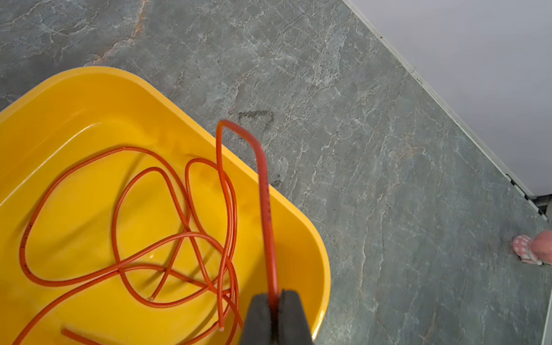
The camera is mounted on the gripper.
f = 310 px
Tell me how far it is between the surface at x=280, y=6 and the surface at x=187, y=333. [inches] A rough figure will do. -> around 13in
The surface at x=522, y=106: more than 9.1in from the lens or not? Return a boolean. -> true
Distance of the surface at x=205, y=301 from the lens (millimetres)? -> around 266mm
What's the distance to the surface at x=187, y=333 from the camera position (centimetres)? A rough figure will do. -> around 26cm
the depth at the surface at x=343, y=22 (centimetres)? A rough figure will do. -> around 41cm
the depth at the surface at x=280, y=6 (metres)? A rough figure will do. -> around 0.38m
